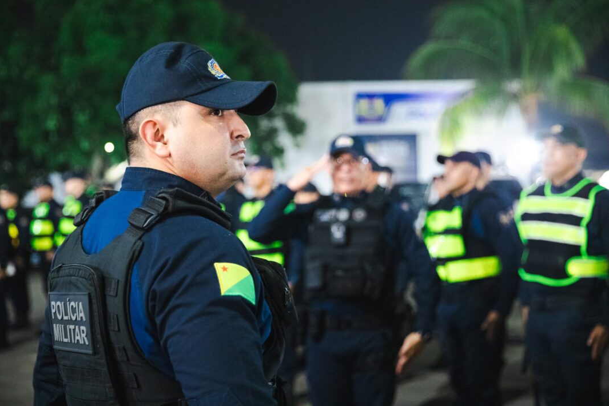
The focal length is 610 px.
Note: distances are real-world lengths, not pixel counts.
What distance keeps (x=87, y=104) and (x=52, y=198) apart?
606 centimetres

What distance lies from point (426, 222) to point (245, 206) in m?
1.95

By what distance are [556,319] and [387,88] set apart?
845 inches

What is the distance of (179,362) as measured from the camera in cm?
122

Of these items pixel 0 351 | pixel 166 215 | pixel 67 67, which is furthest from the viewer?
pixel 67 67

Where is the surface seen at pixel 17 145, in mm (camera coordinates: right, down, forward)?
(-9060, -1813, 19183)

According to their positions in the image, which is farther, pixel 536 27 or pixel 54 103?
pixel 536 27

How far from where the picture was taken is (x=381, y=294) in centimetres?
380

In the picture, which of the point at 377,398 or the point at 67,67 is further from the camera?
the point at 67,67

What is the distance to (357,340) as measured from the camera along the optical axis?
377cm

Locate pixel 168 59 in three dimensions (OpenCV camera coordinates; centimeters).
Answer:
(-33, -35, 149)

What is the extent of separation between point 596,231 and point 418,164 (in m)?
21.4

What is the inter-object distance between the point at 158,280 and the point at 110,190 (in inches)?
22.0

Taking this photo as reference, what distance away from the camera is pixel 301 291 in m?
5.66

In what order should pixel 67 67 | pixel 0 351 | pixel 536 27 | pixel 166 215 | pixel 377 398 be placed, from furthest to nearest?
pixel 536 27
pixel 67 67
pixel 0 351
pixel 377 398
pixel 166 215

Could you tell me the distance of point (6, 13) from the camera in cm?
1784

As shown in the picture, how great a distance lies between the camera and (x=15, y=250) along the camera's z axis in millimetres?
10302

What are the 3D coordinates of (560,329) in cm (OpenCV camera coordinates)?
(180, 89, 427)

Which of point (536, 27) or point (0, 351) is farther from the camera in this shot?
point (536, 27)

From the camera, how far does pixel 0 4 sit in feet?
58.2

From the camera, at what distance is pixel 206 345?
1208 mm

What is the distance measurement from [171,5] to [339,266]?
15947mm

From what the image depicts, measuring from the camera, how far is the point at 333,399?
12.5 ft
